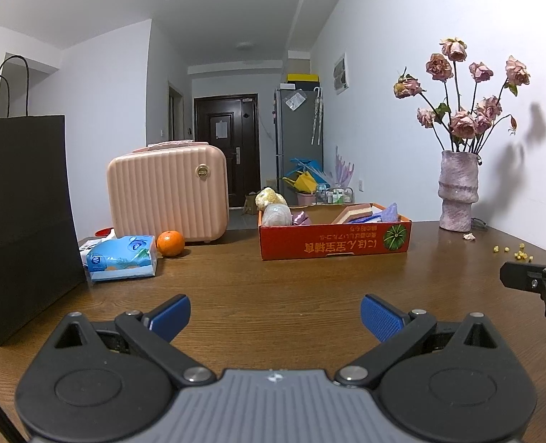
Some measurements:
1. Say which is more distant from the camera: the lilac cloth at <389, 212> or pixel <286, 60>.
pixel <286, 60>
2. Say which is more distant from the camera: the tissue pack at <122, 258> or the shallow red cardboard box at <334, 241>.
the shallow red cardboard box
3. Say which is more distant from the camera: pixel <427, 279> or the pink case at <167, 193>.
the pink case at <167, 193>
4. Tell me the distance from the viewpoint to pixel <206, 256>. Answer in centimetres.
about 56.4 cm
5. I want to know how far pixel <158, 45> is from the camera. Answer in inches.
about 99.6 in
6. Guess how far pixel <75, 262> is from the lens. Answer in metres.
about 0.400 m
